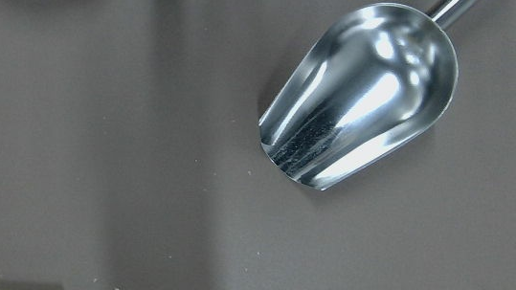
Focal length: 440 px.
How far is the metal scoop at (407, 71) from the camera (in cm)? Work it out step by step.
Physical size: about 9.2 cm
Opposite edges: (368, 5), (436, 119)
Size in pixels = sqrt((436 - 368)^2 + (119 - 5)^2) = 133 px
Distance = focal length * physical size / size in pixels = 440 * 9.2 / 133 = 30.4 cm
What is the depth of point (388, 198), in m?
0.340
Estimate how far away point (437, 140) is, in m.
0.338
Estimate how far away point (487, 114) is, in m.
0.336
